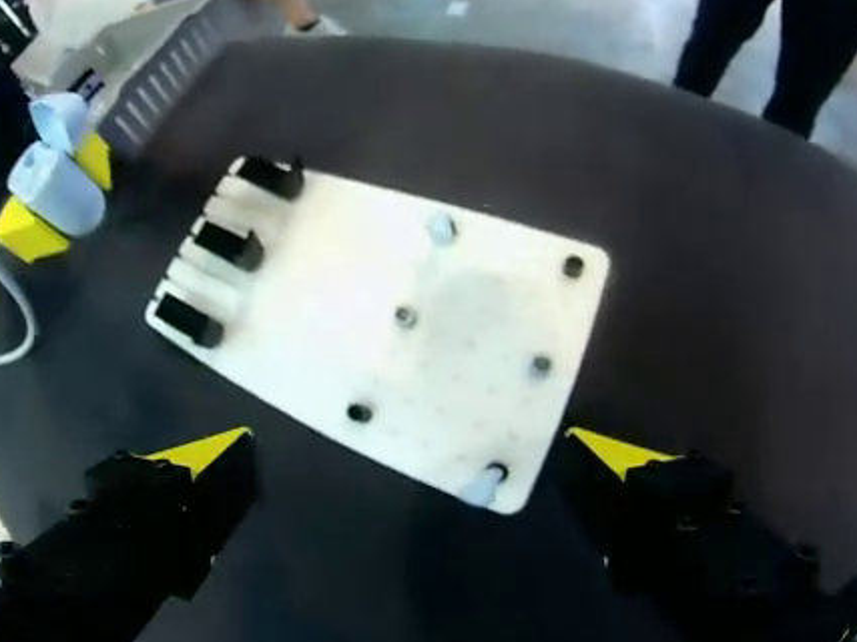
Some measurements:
The board @ (x=394, y=326) has a width of 6.3 inches.
